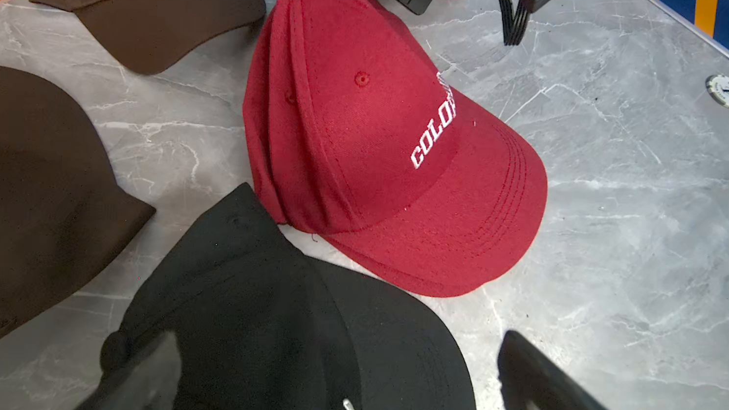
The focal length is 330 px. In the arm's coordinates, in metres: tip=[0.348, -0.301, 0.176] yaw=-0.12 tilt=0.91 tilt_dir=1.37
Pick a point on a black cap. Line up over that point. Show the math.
Black cap: pixel (324, 367)
Where the gripper would land: (323, 337)
Error right in the picture ≈ 0.000 m
Error up in the picture ≈ -0.013 m
Picture right, in the arm's axes = (cos(yaw), sin(yaw)) = (cos(-0.12), sin(-0.12)) = (0.993, -0.120)
Picture up, in the arm's axes = (-sin(yaw), cos(yaw)) = (0.120, 0.993)
Move = error right × picture right + error up × picture up = 0.000 × (0.993, -0.120) + (-0.013) × (0.120, 0.993) = (-0.002, -0.013) m
Goal = tip + move = (0.348, -0.301) + (-0.002, -0.013) = (0.346, -0.314) m
Distance to move = √((-0.002)² + (-0.013)²) = 0.013 m
Lined up already (within 0.02 m)? 0.013 < 0.02, so yes
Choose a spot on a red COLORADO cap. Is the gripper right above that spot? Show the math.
Red COLORADO cap: pixel (386, 165)
Where the gripper would land: (323, 337)
Error right in the picture ≈ 0.035 m
Error up in the picture ≈ 0.090 m
Picture right, in the arm's axes = (cos(yaw), sin(yaw)) = (cos(-0.12), sin(-0.12)) = (0.993, -0.120)
Picture up, in the arm's axes = (-sin(yaw), cos(yaw)) = (0.120, 0.993)
Move = error right × picture right + error up × picture up = 0.035 × (0.993, -0.120) + 0.090 × (0.120, 0.993) = (0.046, 0.085) m
Goal = tip + move = (0.348, -0.301) + (0.046, 0.085) = (0.394, -0.216) m
Distance to move = √(0.046² + 0.085²) = 0.097 m
Lined up (within 0.02 m)? 0.097 ≥ 0.02, so no
